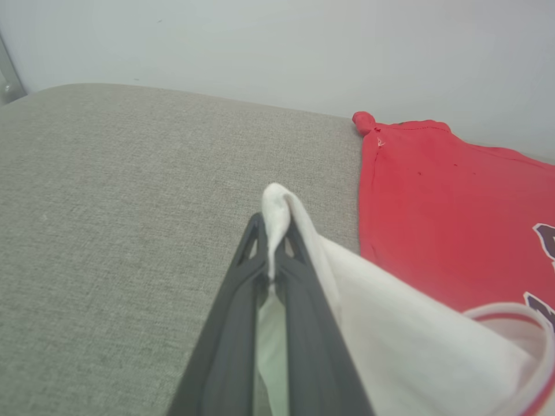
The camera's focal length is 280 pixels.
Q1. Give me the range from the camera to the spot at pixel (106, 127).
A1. 27.4 cm

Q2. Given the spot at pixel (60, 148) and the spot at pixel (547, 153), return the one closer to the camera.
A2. the spot at pixel (60, 148)

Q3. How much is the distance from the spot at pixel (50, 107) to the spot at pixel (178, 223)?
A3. 24.9 cm

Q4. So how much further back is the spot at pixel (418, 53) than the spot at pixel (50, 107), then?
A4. 14.6 cm

